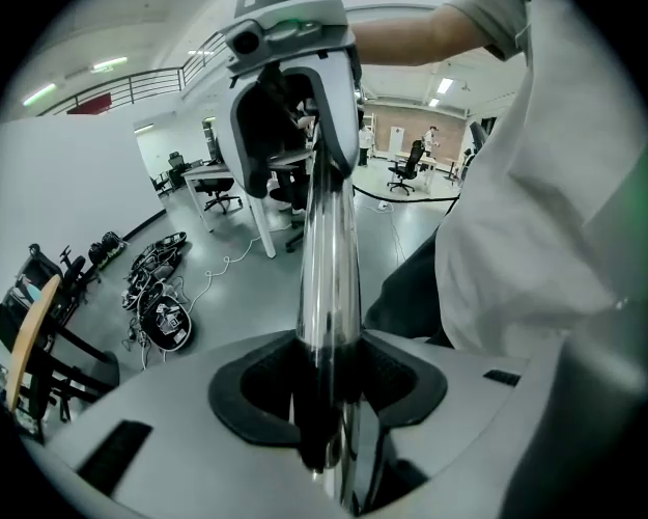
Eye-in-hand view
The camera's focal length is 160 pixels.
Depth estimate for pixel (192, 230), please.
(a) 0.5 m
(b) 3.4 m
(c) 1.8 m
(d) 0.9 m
(c) 1.8 m
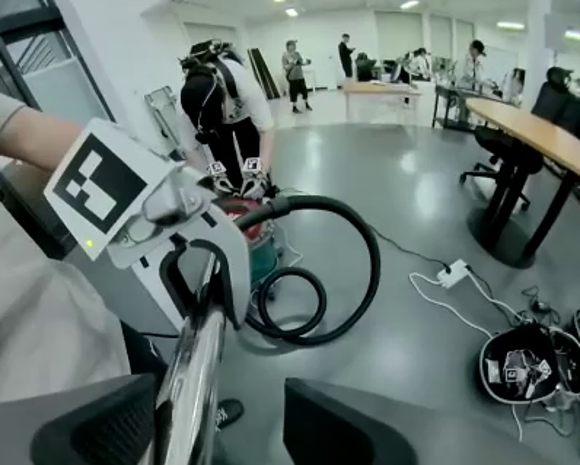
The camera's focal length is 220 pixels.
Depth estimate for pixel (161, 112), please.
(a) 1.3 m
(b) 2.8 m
(b) 2.8 m
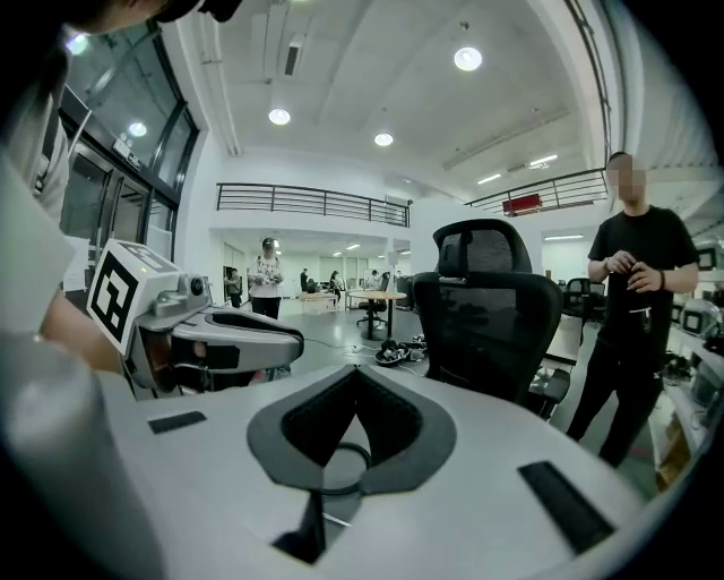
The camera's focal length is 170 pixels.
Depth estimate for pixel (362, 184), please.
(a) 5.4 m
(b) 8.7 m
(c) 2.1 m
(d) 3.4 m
(a) 5.4 m
